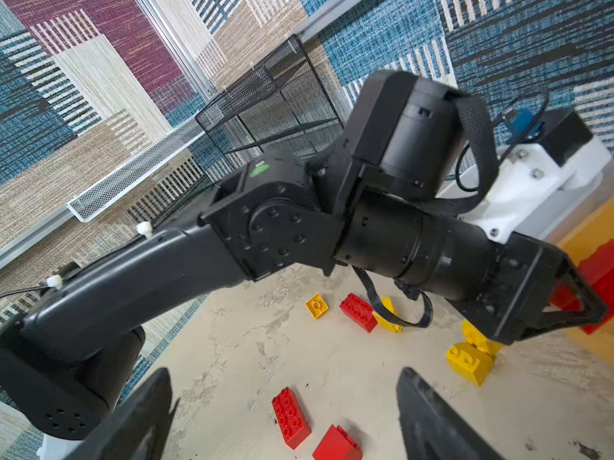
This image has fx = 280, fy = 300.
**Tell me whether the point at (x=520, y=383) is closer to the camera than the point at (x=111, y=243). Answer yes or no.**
yes

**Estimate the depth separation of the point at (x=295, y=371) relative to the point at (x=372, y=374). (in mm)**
66 mm

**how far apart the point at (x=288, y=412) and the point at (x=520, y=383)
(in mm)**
271 mm

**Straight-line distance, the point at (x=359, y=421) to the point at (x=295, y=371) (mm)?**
131 mm

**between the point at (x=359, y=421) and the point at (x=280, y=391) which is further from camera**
the point at (x=280, y=391)

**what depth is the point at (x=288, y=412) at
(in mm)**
385 mm

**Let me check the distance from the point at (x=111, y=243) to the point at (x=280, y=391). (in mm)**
565 mm

